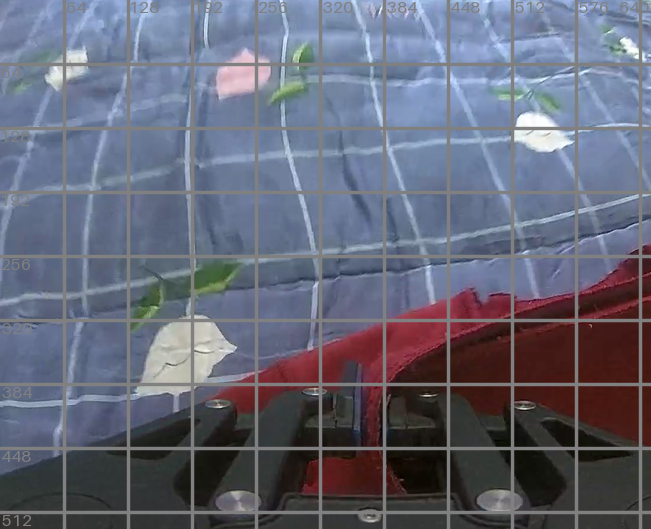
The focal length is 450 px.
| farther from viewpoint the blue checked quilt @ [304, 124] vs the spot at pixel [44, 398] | The blue checked quilt @ [304, 124]. |
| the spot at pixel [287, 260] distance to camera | 24.0 cm. |
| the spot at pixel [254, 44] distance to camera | 32.4 cm. |
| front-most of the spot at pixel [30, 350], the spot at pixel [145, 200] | The spot at pixel [30, 350]. |
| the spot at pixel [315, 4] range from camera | 35.9 cm. |
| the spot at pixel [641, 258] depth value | 24.2 cm. |
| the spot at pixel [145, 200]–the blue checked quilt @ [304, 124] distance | 11.4 cm. |
